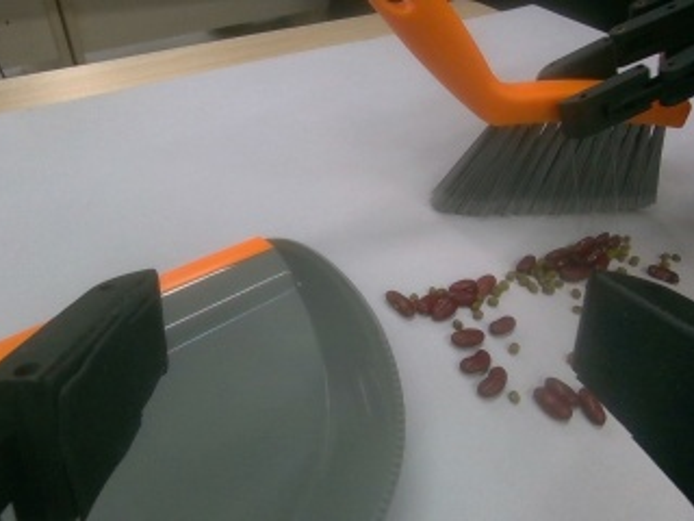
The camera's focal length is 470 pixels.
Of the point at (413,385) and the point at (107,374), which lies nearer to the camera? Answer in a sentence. Between the point at (413,385) and the point at (107,374), the one more in the foreground is the point at (107,374).
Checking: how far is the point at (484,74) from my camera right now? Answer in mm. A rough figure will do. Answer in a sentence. Measured from the camera, the point at (484,74) is 231 mm away.
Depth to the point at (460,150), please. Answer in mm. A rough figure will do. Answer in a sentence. The point at (460,150) has a depth from the camera of 334 mm.
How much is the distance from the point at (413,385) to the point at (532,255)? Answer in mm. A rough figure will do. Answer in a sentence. The distance from the point at (413,385) to the point at (532,255) is 114 mm.
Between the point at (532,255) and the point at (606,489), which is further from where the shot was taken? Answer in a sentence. Of the point at (606,489) and the point at (532,255), the one farther from the camera is the point at (532,255).
